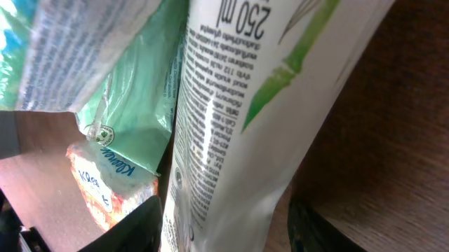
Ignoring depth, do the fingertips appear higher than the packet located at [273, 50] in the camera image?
no
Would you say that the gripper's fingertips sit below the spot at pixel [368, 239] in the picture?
no
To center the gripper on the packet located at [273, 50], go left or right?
right
